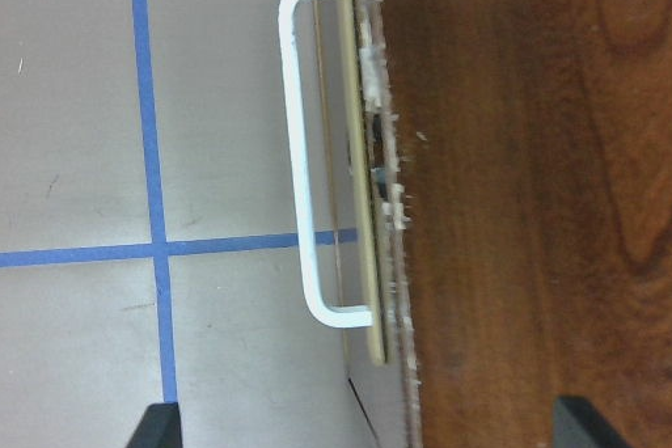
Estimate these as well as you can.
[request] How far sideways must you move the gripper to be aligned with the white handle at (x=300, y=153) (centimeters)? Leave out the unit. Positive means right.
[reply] -2.0
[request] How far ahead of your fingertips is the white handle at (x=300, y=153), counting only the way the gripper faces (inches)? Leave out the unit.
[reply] 5.3
